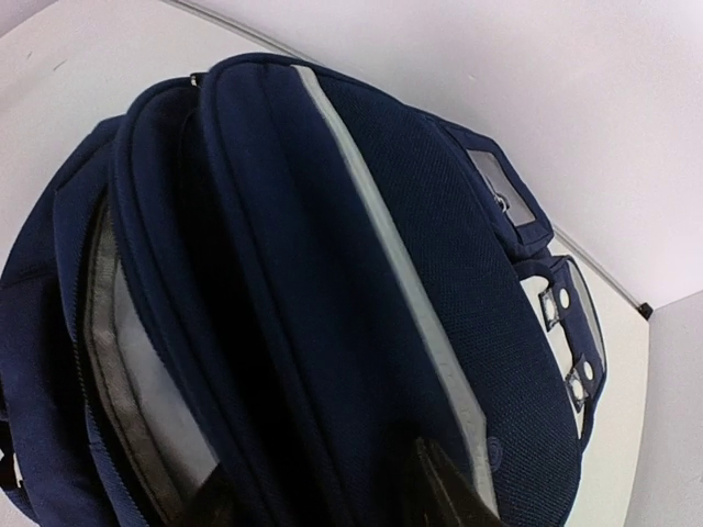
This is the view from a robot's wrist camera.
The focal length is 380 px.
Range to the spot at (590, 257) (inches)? 20.9 inches
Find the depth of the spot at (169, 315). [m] 0.080 meters
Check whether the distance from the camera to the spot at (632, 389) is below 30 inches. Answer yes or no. Yes
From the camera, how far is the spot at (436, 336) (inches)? 4.7 inches
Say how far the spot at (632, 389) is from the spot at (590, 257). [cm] 22.5 centimeters
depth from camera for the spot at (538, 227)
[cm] 28.7 centimeters
